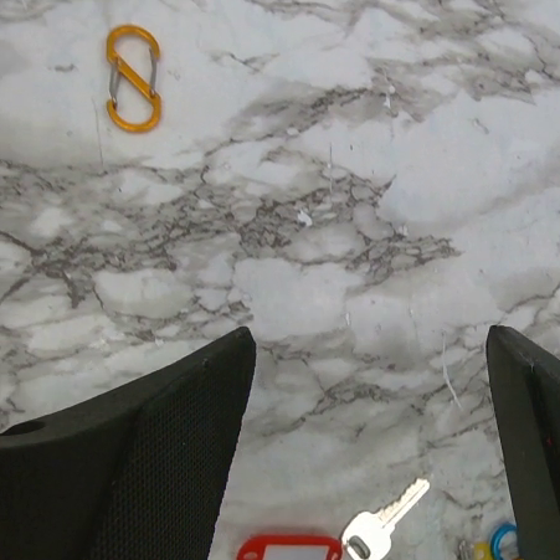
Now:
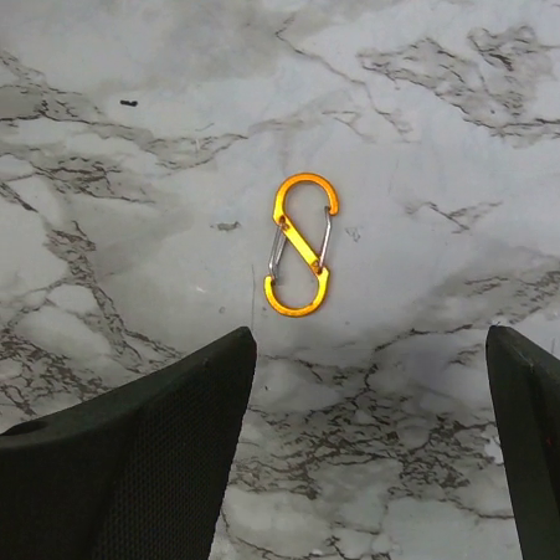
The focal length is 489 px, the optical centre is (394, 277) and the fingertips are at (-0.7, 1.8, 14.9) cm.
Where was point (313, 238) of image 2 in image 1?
[142, 75]
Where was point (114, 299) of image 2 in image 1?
out of view
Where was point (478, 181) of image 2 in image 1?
[260, 42]
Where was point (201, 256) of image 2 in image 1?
[43, 91]
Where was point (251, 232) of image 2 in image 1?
[87, 73]
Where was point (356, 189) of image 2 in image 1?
[171, 43]
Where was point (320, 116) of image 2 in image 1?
out of view
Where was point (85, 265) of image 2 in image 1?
out of view
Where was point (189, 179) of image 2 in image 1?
[20, 30]
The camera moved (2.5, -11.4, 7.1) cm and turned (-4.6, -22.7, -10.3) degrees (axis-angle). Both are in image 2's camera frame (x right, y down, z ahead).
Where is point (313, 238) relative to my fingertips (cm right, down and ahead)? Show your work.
Same point in image 1: (142, 75)
Lens distortion: small
Corrected for the turn = (142, 75) rotated by (4.6, 22.7, 10.3) degrees = (389, 27)
Parallax in y = 27 - 238 = -211 px
Pixels from centre = 27 - 277 = -250 px
Depth = (focal length * move down - pixels from centre * move ahead) / parallax = (489 * (-11.4) - (-250) * 7.1) / (-211) = (-5574.6 - (-1775)) / (-211) = -3799.6 / (-211) = 18.0 cm
Right of the camera = (x - centre x) * depth / focal length = (313 - 394) * 18.0 / 489 = -3.0 cm
Down from the camera = (y - centre y) * depth / focal length = (238 - 277) * 18.0 / 489 = -1.4 cm
Offset = (right, down, depth) - fingertips = (-3.0, -1.4, 18.0) - (-0.7, 1.8, 14.9) = (-2.3, -3.2, 3.1) cm
Between the fingers? no
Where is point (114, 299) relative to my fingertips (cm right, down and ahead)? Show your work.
Same point in image 1: out of view, so can't triangulate
Depth by eye ~ 17.8 cm
Right of the camera = (x - centre x) * depth / focal length = (114 - 394) * 17.8 / 489 = -10.2 cm
Down from the camera = (y - centre y) * depth / focal length = (299 - 277) * 17.8 / 489 = 0.8 cm
Offset = (right, down, depth) - fingertips = (-10.2, 0.8, 17.8) - (-0.7, 1.8, 14.9) = (-9.5, -1.0, 2.9) cm
Between the fingers? no
